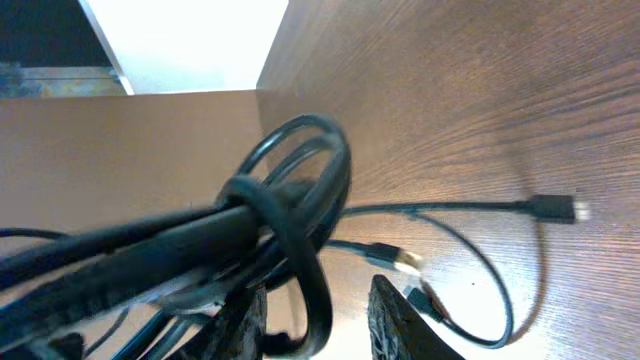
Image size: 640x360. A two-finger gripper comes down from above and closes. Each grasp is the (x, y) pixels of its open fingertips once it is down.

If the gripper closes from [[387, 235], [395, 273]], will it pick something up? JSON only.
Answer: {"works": true}

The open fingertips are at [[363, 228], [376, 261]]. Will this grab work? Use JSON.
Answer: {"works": true}

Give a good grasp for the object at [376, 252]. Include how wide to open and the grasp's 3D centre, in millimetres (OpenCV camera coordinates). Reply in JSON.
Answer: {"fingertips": [[369, 225], [374, 264]], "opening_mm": 55, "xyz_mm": [76, 93, 454]}

